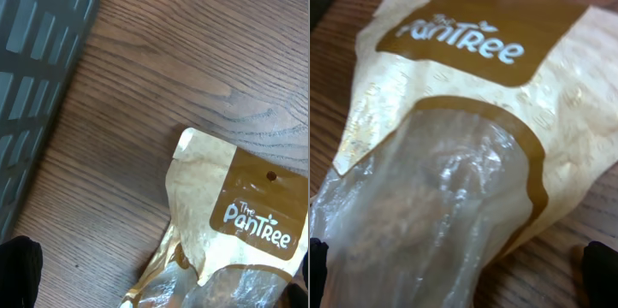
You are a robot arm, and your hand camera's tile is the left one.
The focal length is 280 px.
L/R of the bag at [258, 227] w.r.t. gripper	right
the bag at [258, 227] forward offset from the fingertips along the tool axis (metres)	0.093
